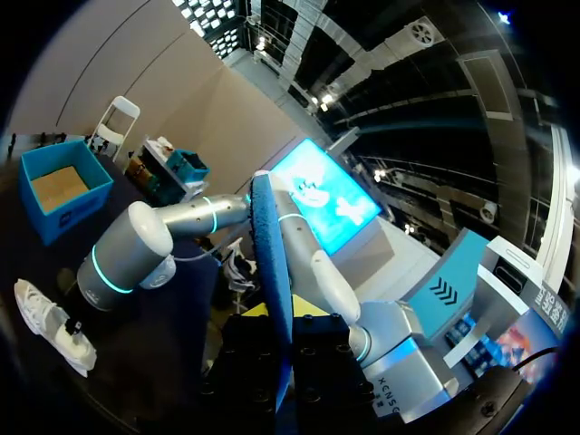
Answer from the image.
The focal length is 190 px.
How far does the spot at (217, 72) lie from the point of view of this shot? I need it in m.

1.847 m

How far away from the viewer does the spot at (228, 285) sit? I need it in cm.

160.5 cm

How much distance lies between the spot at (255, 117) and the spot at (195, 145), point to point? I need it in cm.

83.0 cm

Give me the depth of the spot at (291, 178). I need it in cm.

187.8 cm

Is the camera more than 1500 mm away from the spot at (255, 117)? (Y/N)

Y

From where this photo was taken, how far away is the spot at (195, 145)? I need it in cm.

208.3 cm

